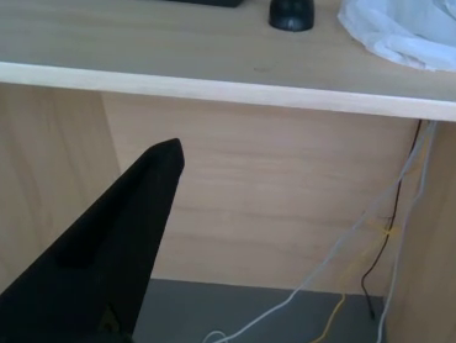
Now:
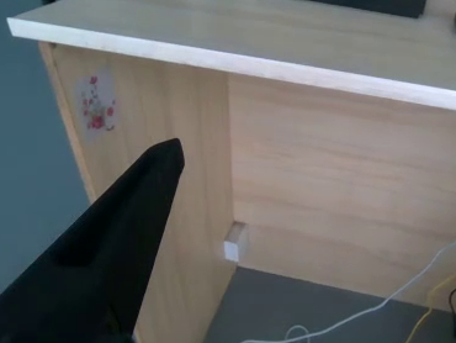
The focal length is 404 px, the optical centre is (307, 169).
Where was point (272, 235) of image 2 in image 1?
[178, 241]
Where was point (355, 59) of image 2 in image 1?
[137, 55]
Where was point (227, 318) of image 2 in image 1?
[137, 334]
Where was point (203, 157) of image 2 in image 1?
[74, 169]
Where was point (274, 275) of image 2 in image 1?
[187, 282]
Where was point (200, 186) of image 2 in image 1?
[75, 201]
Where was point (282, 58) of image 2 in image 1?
[52, 59]
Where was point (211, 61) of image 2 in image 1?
out of view
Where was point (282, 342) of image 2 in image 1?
out of view
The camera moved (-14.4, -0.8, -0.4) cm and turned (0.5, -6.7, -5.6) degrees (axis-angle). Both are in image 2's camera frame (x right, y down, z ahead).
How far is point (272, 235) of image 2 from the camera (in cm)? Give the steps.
Same point in image 1: (178, 241)
Lens distortion: small
Corrected for the turn = (178, 241) rotated by (-0.5, 6.7, 5.6) degrees = (222, 232)
Parallax in x = 222 - 272 = -50 px
Pixels from centre = 222 - 307 = -85 px
Depth = (focal length × move right - pixels from centre × move ahead) / parallax = (404 × (-14.4) - (-85) × (-0.4)) / (-50) = (-5817.6 - 34) / (-50) = -5851.6 / (-50) = 117.0 cm
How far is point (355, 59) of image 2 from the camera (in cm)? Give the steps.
Same point in image 1: (137, 55)
Lens distortion: small
Corrected for the turn = (137, 55) rotated by (-0.5, 6.7, 5.6) degrees = (202, 50)
Parallax in x = 202 - 355 = -153 px
Pixels from centre = 202 - 307 = -105 px
Depth = (focal length × move right - pixels from centre × move ahead) / parallax = (404 × (-14.4) - (-105) × (-0.4)) / (-153) = (-5817.6 - 42) / (-153) = -5859.6 / (-153) = 38.3 cm
